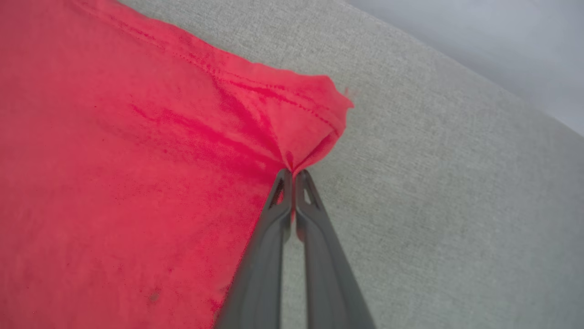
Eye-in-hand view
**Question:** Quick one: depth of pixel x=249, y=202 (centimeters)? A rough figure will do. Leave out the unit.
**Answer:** 15

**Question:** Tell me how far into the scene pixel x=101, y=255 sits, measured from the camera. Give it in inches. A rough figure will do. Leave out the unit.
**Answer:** 5

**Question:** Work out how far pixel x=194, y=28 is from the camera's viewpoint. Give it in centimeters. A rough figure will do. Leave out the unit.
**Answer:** 15

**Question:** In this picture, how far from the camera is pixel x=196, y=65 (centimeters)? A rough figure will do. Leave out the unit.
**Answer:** 15

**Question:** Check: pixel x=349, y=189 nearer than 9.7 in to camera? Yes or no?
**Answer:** Yes.

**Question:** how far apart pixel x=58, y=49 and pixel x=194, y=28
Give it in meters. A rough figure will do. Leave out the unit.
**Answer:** 0.09

